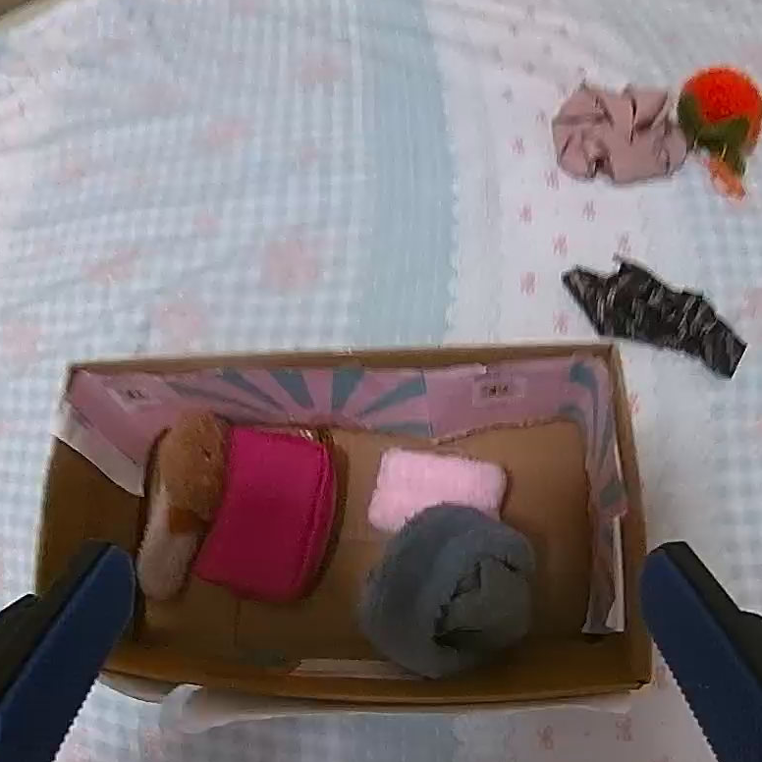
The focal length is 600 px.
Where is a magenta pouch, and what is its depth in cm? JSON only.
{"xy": [270, 513], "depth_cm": 34.1}
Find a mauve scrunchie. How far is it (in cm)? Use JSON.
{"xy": [622, 135], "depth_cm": 39.9}
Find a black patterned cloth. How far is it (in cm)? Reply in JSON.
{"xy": [656, 311], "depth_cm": 35.8}
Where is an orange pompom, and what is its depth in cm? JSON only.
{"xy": [725, 105], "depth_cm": 37.7}
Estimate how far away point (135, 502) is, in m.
0.374
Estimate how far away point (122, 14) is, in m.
0.606
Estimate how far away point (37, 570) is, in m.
0.289
